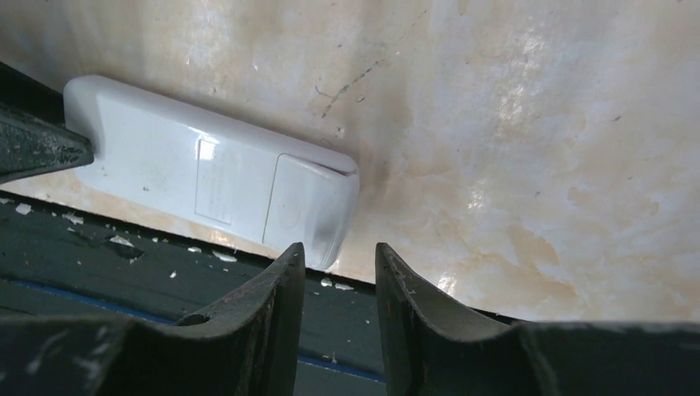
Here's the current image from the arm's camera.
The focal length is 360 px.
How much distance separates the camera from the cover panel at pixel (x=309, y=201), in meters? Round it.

About 0.15 meters.

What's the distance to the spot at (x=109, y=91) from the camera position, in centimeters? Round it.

About 15 centimeters.

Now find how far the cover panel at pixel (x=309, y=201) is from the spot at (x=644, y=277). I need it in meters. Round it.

About 0.16 meters.

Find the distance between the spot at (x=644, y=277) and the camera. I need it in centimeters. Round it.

About 16 centimeters.

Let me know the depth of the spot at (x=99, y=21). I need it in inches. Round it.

About 6 inches.

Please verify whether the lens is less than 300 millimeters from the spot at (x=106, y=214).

Yep.

